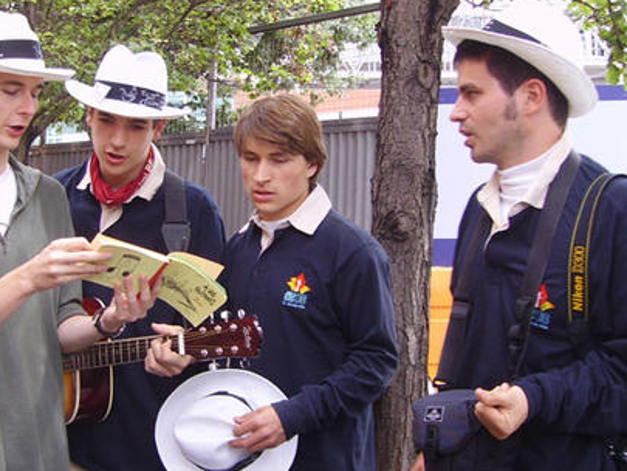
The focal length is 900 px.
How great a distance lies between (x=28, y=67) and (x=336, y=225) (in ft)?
3.45

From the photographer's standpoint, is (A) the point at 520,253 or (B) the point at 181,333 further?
(B) the point at 181,333

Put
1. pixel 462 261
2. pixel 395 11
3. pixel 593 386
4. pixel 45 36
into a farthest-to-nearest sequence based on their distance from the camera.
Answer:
pixel 45 36, pixel 395 11, pixel 462 261, pixel 593 386

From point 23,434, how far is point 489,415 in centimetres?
122

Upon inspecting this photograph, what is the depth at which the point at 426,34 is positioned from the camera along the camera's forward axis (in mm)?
3238

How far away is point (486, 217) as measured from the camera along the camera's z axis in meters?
2.42

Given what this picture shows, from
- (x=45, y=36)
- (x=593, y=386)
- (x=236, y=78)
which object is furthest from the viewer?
(x=236, y=78)

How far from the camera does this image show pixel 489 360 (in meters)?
2.26

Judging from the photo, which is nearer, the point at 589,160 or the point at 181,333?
the point at 589,160

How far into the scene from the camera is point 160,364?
8.87 ft

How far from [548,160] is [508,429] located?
655 millimetres

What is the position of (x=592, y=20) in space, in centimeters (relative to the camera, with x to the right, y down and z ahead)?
(131, -102, 432)

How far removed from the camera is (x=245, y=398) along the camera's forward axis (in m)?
2.72

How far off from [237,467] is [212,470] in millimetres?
79

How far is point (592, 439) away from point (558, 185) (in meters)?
0.61

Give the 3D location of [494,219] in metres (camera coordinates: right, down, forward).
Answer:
(0.45, -0.04, 2.29)

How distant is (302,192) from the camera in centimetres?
289

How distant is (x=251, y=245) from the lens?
3.00 m

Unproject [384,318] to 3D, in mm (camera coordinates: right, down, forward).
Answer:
(214, 250, 2747)

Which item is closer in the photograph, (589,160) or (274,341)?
(589,160)

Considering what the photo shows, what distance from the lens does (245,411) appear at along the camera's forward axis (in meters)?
2.68

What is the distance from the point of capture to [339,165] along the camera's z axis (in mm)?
8138

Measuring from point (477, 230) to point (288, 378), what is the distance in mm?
773
